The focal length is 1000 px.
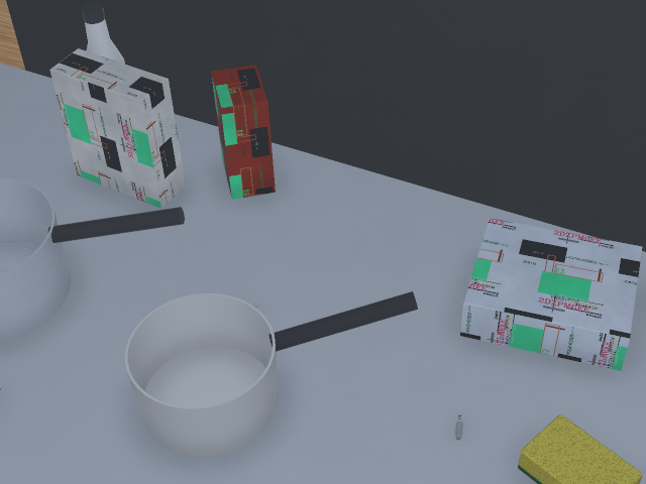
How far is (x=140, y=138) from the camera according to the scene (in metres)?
1.364

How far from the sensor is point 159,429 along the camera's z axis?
3.670 ft

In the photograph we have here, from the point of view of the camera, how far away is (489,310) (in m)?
1.206

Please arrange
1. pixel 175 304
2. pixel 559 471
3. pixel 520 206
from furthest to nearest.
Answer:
1. pixel 520 206
2. pixel 175 304
3. pixel 559 471

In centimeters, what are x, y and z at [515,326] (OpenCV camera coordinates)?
(23.3, 10.2, 121.1)

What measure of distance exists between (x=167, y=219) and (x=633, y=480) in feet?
2.015

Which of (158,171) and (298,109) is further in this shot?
(298,109)

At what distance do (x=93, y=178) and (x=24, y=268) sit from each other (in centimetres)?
30.3

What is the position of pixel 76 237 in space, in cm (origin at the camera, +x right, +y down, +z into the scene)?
(-30.9, -0.6, 124.7)

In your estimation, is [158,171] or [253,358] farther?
[158,171]

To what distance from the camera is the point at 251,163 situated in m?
1.418

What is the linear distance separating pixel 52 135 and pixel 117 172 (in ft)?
0.652

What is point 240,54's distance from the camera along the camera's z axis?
168.2 cm

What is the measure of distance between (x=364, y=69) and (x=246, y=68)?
244 millimetres

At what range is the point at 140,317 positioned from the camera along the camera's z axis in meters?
1.294

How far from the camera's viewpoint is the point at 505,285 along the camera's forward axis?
1.230 metres

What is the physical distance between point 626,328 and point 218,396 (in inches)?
19.28

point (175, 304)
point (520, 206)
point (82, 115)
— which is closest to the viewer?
point (175, 304)

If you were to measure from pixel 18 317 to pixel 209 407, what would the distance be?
1.077ft

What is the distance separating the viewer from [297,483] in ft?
3.632

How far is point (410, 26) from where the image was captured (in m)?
1.488

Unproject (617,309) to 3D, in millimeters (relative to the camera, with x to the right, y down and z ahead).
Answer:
(353, 81, 1197)

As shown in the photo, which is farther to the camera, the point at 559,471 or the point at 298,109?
the point at 298,109
